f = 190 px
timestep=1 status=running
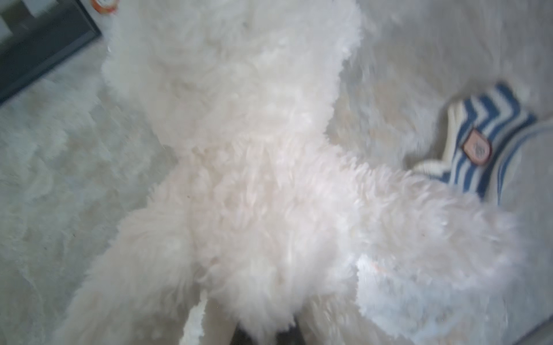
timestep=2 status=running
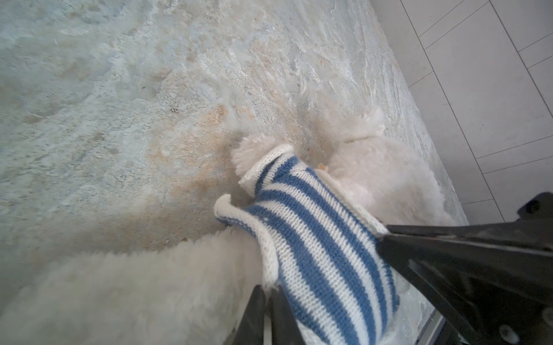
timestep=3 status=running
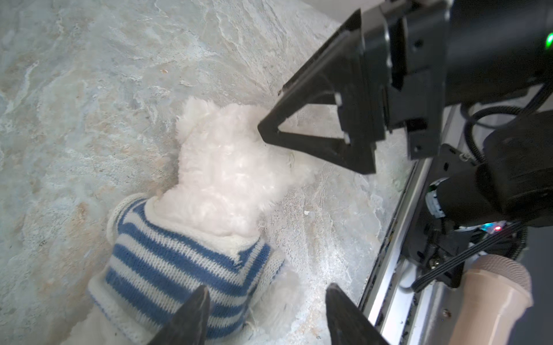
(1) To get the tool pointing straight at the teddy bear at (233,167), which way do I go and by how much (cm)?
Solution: 2.6 to the left, 2.7 up
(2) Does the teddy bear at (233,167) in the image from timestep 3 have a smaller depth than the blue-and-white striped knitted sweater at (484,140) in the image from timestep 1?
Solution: Yes
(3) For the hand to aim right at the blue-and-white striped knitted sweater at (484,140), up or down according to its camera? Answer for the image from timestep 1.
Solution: up
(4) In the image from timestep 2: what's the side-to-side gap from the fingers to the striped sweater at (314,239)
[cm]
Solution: 2.7 to the right
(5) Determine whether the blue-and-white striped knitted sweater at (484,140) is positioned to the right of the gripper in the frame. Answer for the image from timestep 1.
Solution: Yes
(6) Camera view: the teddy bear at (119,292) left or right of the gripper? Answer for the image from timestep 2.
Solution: left
